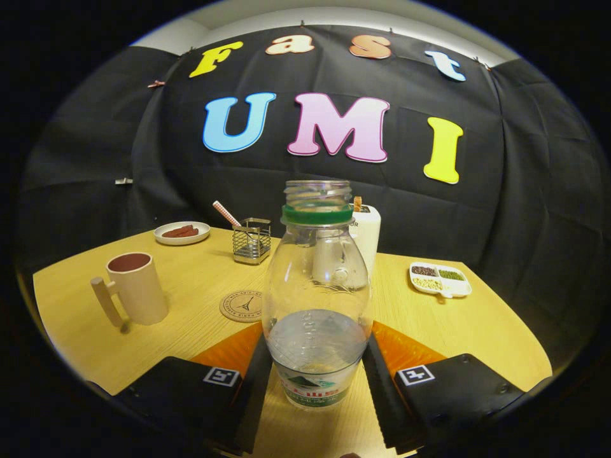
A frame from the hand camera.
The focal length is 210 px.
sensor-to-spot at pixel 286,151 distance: 0.666 metres.
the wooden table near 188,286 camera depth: 0.335 metres.
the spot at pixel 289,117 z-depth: 0.642 metres.
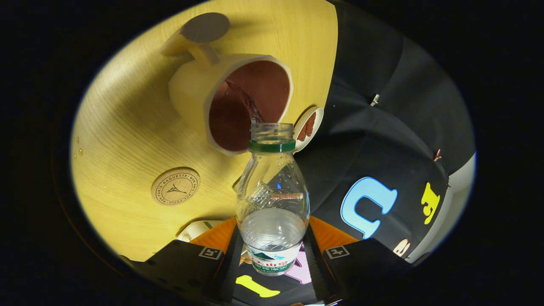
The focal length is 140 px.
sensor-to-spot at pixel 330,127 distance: 0.695 metres.
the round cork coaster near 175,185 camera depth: 0.217 metres.
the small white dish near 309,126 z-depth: 0.494 metres.
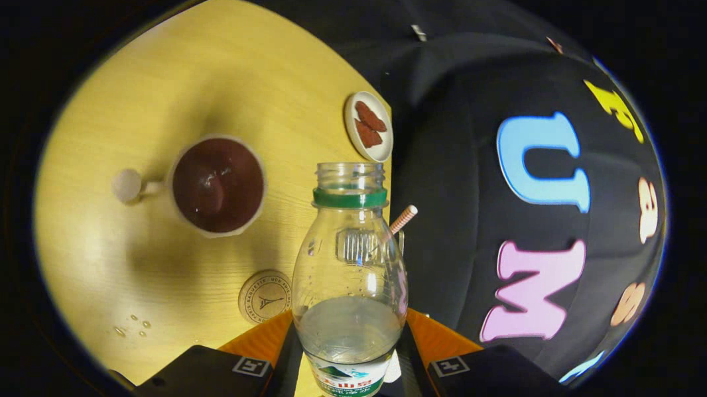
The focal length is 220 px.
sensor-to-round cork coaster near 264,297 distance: 0.263 metres.
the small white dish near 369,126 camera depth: 0.492 metres.
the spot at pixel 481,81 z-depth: 0.519 metres.
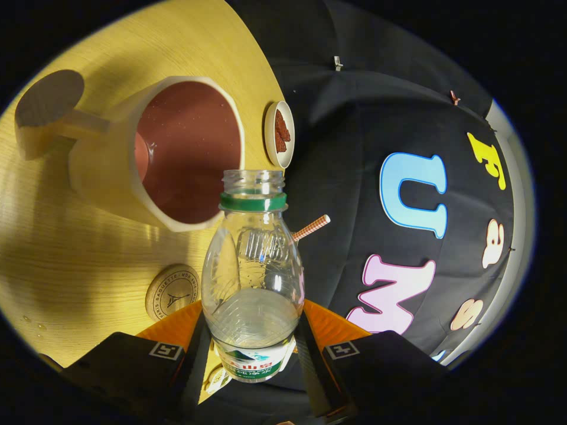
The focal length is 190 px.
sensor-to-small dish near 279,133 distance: 0.454 metres.
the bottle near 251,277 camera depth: 0.085 metres.
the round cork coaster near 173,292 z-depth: 0.213 metres.
